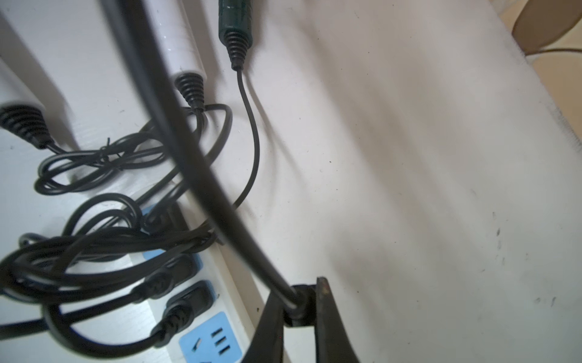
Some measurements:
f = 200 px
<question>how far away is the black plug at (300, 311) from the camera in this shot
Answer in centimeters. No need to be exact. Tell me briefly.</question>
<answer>The black plug at (300, 311) appears at a camera distance of 8 centimeters.</answer>
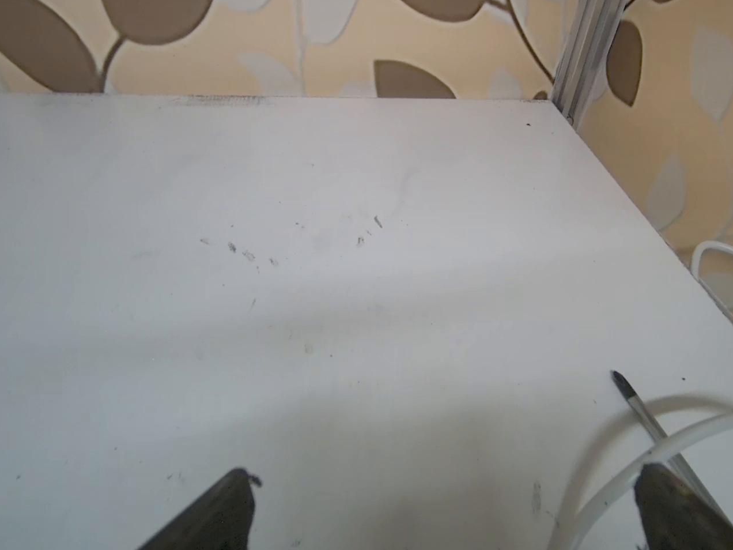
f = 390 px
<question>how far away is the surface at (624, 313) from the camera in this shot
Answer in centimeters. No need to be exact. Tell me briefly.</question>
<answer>The surface at (624, 313) appears at a camera distance of 23 centimeters.</answer>
